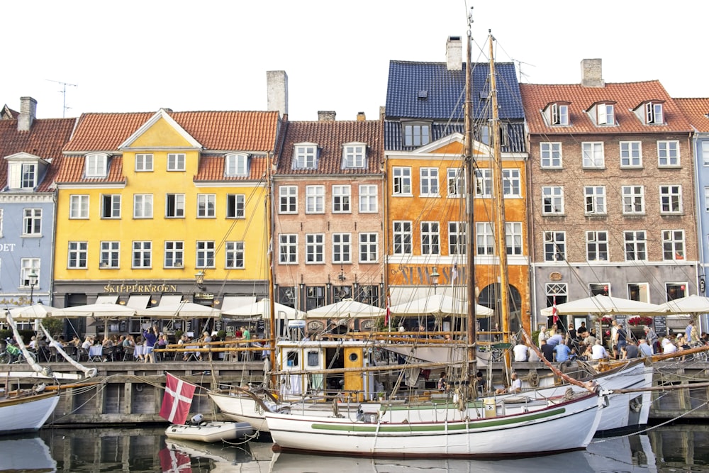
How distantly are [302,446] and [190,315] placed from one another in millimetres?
11309

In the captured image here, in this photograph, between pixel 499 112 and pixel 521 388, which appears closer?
pixel 521 388

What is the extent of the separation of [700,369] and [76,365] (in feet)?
73.7

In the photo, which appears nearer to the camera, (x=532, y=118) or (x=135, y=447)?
(x=135, y=447)

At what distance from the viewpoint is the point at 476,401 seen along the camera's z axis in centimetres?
2212

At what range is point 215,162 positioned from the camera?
4128 cm

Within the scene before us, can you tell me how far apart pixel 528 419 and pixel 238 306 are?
795 inches

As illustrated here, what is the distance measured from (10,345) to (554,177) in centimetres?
2665

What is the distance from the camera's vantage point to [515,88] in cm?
4266

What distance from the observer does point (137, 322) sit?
40.1 meters

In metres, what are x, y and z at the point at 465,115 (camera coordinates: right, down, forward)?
(3.49, -3.79, 24.48)

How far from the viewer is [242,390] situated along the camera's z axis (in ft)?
80.4

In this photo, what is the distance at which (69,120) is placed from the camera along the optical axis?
149 feet

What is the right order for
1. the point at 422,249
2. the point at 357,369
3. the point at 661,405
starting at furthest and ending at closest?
the point at 422,249, the point at 661,405, the point at 357,369

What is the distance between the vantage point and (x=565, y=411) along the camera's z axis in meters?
21.5

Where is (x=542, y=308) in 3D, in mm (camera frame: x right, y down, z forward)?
(9328, 3584, 38625)

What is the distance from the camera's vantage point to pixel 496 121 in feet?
86.2

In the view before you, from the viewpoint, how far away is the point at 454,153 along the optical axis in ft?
131

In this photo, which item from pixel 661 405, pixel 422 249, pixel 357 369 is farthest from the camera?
pixel 422 249

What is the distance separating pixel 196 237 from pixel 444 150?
1357 cm

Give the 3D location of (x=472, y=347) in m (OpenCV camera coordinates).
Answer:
(3.55, 3.33, 23.45)

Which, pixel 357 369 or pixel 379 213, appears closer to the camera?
pixel 357 369

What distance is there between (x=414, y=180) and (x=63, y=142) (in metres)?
20.1
